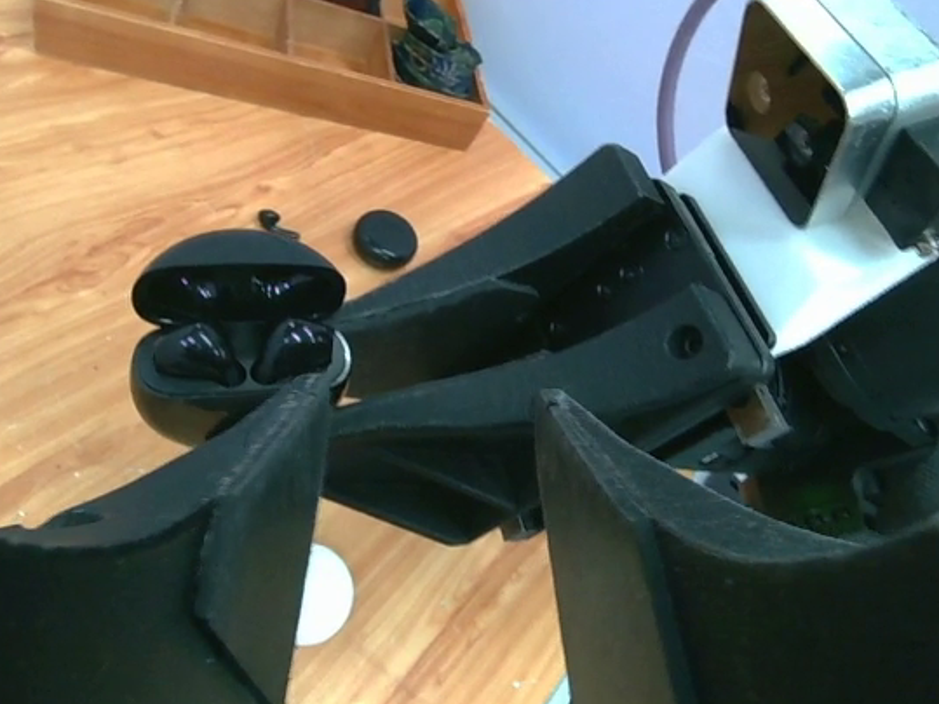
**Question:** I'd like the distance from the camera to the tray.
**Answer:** 459 mm.

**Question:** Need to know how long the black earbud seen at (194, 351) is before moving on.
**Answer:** 17 mm.

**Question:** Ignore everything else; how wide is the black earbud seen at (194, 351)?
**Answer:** 11 mm.

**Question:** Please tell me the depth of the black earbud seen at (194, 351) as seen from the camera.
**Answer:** 142 mm.

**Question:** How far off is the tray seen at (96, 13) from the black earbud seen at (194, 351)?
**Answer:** 421 mm.

